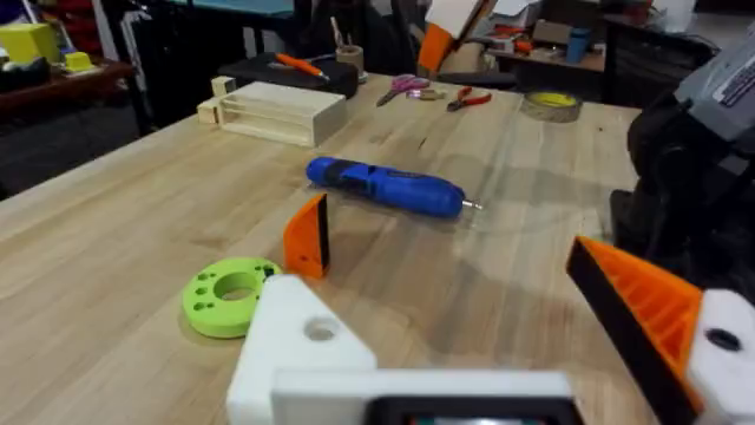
So how far is the blue screwdriver seen at (387,188) from the pale wooden box seen at (277,112)?
Estimated: 10.9 inches.
What is the depth value of the blue screwdriver?
20.1 inches.
Measure longest side of the pale wooden box.
I make the pale wooden box about 8.3 inches.
